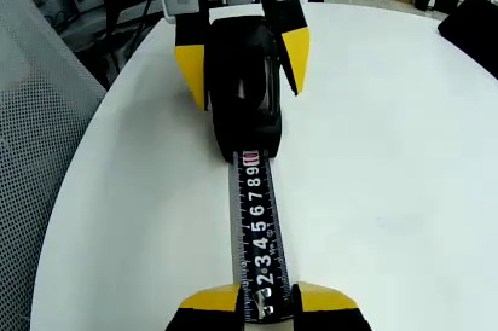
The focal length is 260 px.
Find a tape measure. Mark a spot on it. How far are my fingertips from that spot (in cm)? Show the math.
Where the fingertips would meet: at (269, 282), depth ≈ 12.5 cm
Tape measure: at (266, 288), depth ≈ 11.6 cm
Ahead = object depth − fingertip depth = 11.6 − 12.5 = -0.9 cm
Right of the fingertips ≈ -0.2 cm
Down from the fingertips ≈ -0.1 cm
Distance = √(ahead² + right² + down²) = √((-0.9)² + (-0.2)² + (-0.1)²) = 0.9 cm
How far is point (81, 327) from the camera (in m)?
0.102
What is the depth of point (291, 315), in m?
0.108
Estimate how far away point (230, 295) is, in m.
0.089
